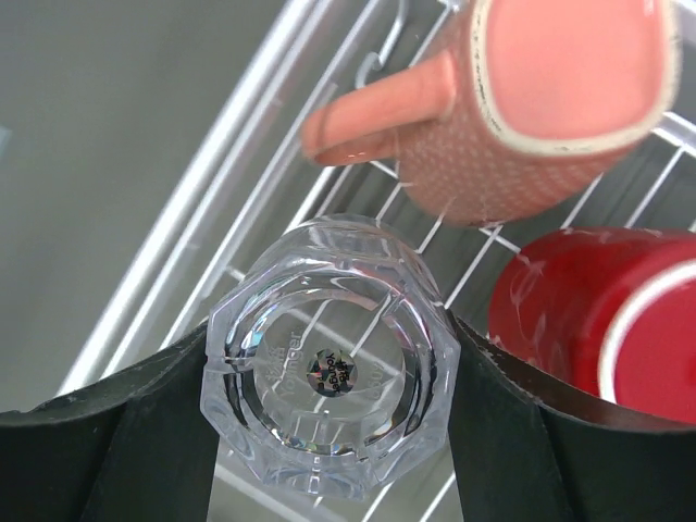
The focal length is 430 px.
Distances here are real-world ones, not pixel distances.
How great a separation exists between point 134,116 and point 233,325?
0.207m

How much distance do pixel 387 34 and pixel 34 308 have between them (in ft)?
0.913

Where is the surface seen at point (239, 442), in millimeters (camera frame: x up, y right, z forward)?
(-45, -28, 108)

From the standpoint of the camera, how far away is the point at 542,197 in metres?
0.130

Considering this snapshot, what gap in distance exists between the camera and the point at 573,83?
10.2 cm

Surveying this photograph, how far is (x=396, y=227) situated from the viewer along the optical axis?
0.253 metres

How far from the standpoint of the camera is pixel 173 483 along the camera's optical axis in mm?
92

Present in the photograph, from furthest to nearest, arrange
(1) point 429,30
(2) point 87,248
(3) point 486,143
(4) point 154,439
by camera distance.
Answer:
1. (2) point 87,248
2. (1) point 429,30
3. (3) point 486,143
4. (4) point 154,439

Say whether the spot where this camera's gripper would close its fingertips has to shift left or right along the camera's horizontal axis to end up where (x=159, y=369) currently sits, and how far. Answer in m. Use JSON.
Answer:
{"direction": "left", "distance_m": 0.038}

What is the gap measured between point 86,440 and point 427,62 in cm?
11.5

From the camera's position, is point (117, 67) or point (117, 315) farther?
point (117, 67)

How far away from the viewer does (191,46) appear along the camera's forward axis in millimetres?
251

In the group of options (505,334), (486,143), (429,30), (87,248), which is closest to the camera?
(486,143)

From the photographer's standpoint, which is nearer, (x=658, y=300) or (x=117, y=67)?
(x=658, y=300)

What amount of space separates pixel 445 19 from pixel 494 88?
171 mm

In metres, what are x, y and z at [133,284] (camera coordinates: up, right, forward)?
(-0.006, -0.060, 0.118)

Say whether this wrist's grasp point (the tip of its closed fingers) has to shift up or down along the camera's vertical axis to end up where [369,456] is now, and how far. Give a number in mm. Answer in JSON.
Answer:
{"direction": "down", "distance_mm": 29}

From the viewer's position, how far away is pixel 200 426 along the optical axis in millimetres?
109

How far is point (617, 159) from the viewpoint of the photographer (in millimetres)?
107

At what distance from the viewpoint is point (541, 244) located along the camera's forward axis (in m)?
0.199

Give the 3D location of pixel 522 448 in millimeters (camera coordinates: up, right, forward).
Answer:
(-35, 33, 80)

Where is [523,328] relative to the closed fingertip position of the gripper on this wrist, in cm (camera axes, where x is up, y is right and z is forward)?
(-0.6, 7.4, 2.1)

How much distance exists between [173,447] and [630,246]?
14.5 centimetres

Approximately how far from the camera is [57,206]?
264 mm

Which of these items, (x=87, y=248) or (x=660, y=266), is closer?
(x=660, y=266)

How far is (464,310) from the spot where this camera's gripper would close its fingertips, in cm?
12.9

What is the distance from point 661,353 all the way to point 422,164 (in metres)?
0.095
